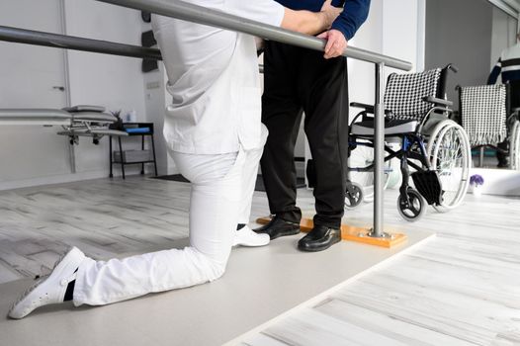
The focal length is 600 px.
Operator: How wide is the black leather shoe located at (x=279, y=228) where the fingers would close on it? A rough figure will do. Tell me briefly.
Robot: That'd be about 0.1 m.
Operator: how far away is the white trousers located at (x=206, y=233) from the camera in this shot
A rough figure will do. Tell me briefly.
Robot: Looks like 2.0 m.
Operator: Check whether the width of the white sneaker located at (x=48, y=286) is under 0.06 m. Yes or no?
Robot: no
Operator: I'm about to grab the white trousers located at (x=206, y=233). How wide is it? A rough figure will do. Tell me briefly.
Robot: 0.4 m wide.
